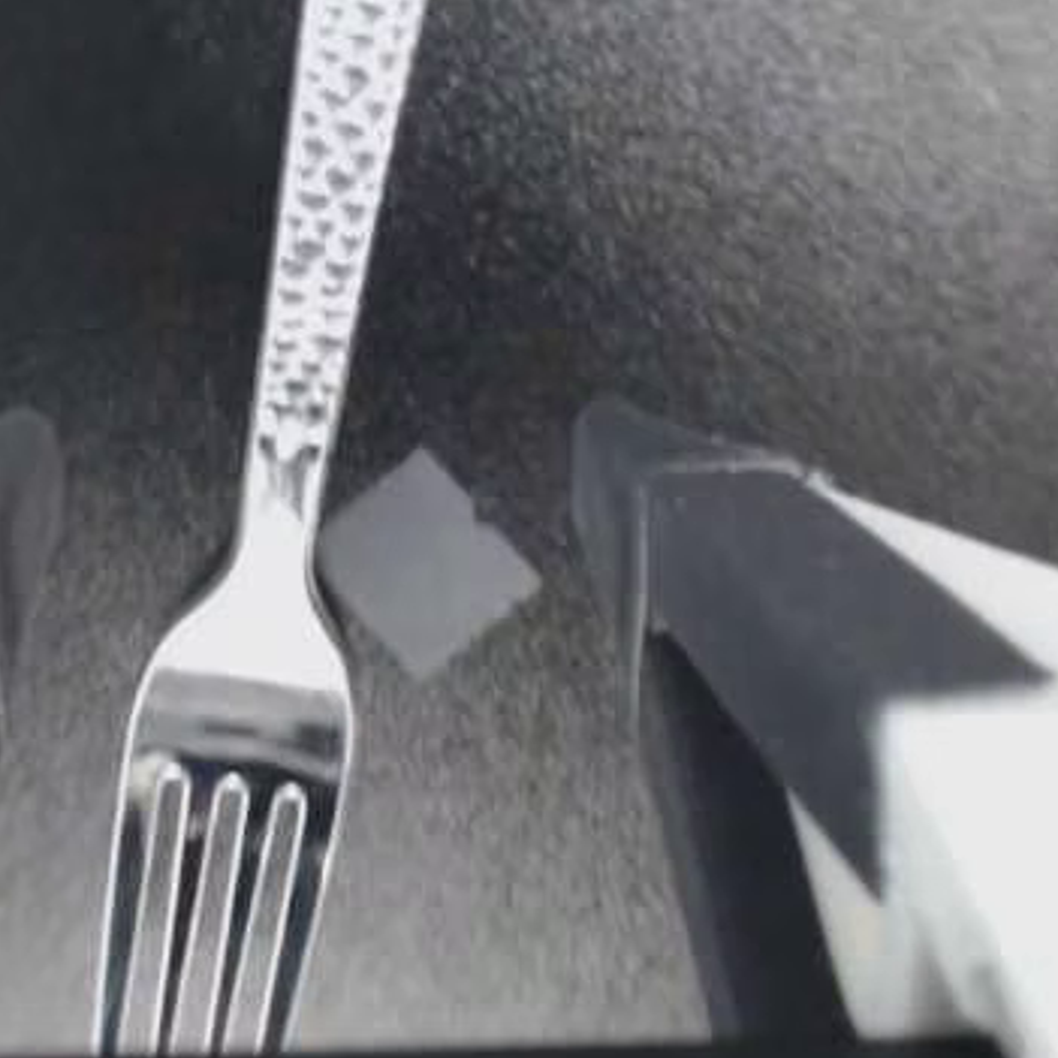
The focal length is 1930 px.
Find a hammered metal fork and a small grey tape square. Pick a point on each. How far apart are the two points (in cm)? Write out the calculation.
Hammered metal fork: at (339, 197), depth: about 20.1 cm
Small grey tape square: at (426, 562), depth: about 21.3 cm
Gap across the image: about 4.1 cm
Depth gap = 21.3 - 20.1 = 1.2 cm
Distance = sqrt(gap across the image^2 + depth gap^2) = sqrt(4.1^2 + 1.2^2) = 4.3 cm
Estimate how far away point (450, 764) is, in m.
0.219
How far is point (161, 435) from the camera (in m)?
0.211
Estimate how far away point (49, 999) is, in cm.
22.8
